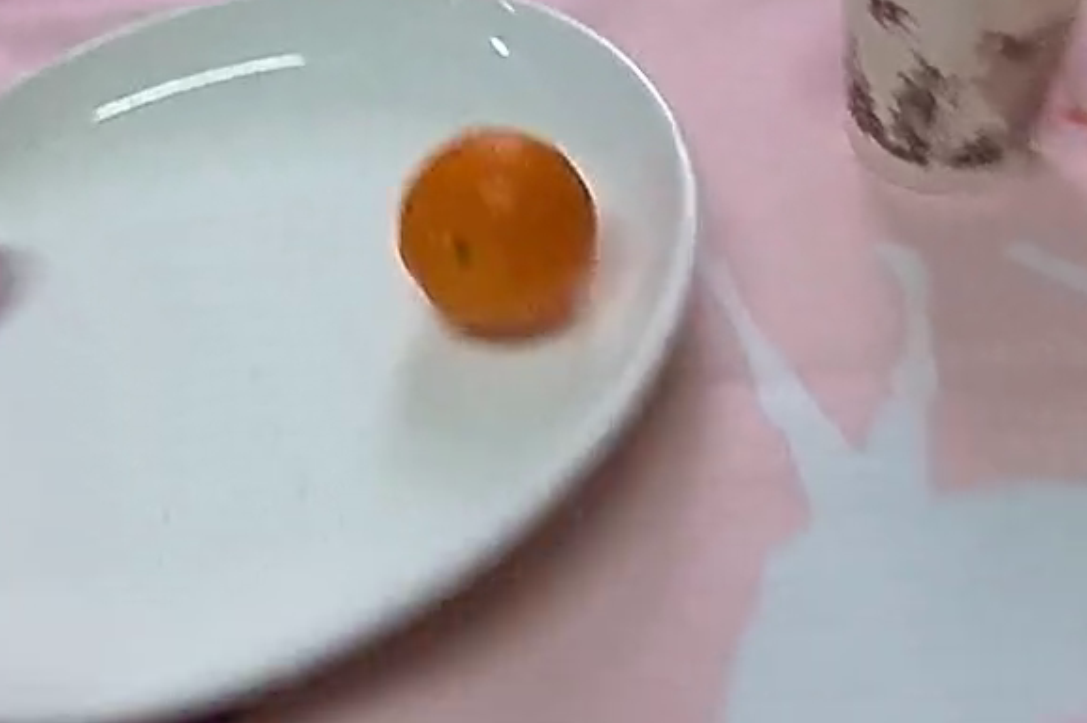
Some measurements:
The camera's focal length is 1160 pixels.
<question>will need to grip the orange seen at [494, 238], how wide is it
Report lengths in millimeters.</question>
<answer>Approximately 45 millimeters.</answer>
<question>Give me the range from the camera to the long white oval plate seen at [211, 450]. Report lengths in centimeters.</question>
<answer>Approximately 26.5 centimeters.</answer>
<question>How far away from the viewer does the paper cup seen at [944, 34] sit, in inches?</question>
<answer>Approximately 9.5 inches.</answer>
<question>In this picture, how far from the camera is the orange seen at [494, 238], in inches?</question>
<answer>Approximately 9.9 inches.</answer>
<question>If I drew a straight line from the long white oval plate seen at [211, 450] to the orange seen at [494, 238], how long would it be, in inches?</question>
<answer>Approximately 3.2 inches.</answer>
